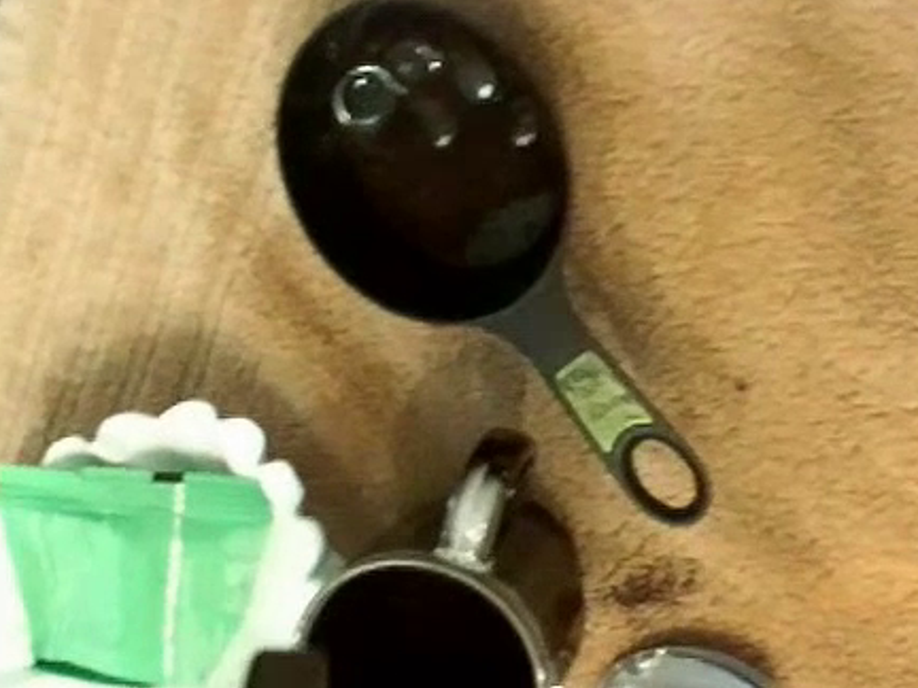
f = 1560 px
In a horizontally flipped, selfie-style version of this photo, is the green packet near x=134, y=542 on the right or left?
Right

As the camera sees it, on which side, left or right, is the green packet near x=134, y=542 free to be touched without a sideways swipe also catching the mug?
Left

